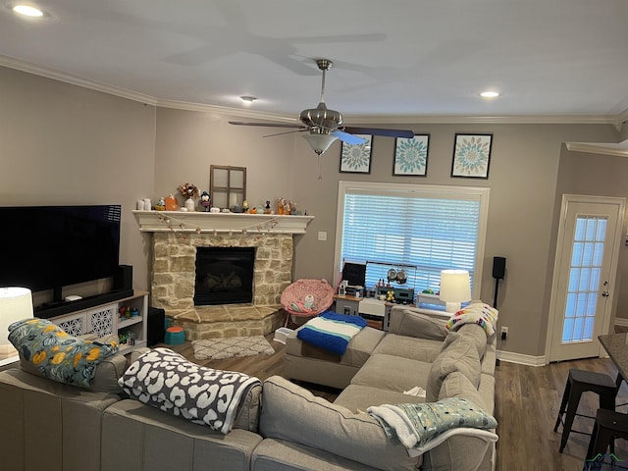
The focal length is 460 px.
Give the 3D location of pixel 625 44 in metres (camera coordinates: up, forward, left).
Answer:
(1.11, 2.68, -1.81)

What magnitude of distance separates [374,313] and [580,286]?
2.45 meters

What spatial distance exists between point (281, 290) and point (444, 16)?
14.3 feet

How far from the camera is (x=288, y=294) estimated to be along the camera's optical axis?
5.95 meters

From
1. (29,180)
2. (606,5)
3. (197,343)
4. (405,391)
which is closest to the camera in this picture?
(606,5)

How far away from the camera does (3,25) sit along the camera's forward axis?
2934 millimetres

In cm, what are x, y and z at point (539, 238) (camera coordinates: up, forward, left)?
(-4, 517, -253)

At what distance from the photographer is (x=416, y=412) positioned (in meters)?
1.89

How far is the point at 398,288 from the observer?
5566 mm

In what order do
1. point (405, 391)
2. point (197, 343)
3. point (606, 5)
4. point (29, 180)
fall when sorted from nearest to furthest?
point (606, 5) → point (405, 391) → point (29, 180) → point (197, 343)

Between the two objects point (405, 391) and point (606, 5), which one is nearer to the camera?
point (606, 5)

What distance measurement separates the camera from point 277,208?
6.14 meters

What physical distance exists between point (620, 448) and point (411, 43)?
3.39 m

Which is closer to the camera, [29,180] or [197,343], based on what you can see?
[29,180]

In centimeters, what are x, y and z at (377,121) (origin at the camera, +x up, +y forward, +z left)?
(142, 571, -78)

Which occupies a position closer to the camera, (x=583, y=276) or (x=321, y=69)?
(x=321, y=69)

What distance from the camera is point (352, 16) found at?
2.47 meters

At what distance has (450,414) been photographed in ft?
6.22

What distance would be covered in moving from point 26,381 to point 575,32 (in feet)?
11.4

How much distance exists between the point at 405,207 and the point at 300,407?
13.4ft

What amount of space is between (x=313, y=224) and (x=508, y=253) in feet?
7.99

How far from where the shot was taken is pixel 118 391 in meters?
2.32

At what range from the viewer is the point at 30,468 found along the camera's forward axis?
240cm
